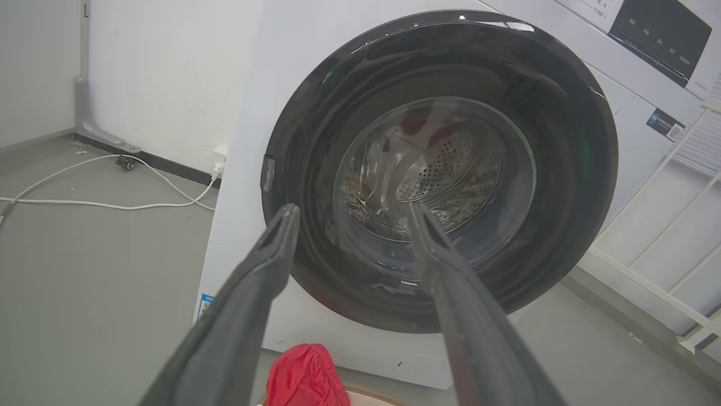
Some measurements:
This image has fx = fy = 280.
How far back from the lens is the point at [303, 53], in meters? Close to 0.338 meters.
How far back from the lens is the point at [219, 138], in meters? Close to 1.007 meters.
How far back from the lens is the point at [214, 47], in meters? Close to 0.855 meters.
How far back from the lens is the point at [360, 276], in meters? Close to 0.484 meters.
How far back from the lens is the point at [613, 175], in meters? Close to 0.354 meters.
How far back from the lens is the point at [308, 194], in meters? Close to 0.405 meters.
